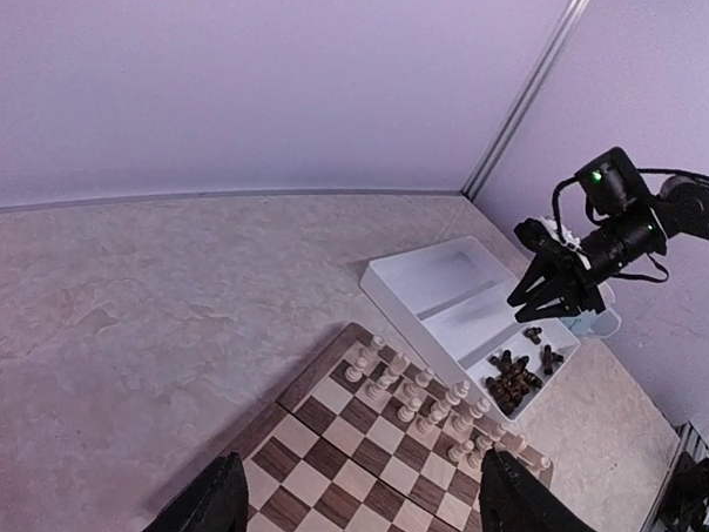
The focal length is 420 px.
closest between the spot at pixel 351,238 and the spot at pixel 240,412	spot at pixel 240,412
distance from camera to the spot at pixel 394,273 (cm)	59
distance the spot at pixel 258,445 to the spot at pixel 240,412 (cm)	5
